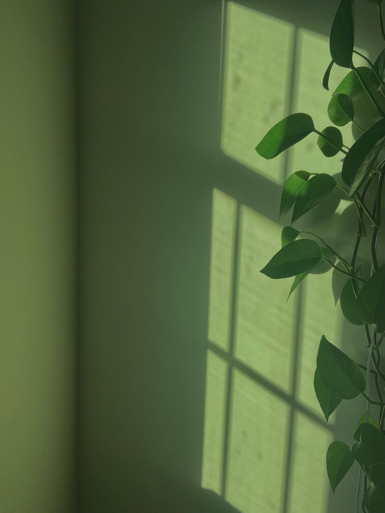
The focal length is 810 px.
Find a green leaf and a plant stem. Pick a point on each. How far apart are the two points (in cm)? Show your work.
Green leaf: at (339, 371), depth: about 109.6 cm
Plant stem: at (343, 271), depth: about 116.3 cm
Gap in the image plane: about 13.6 cm
Depth gap = 116.3 - 109.6 = 6.7 cm
Straight-line distance = sqrt(gap in the image plane^2 + depth gap^2) = sqrt(13.6^2 + 6.7^2) = 15.2 cm
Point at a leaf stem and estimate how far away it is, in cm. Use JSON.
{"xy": [329, 248], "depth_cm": 114.6}
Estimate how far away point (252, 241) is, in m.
1.290
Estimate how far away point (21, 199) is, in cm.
125.3
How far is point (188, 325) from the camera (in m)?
1.354
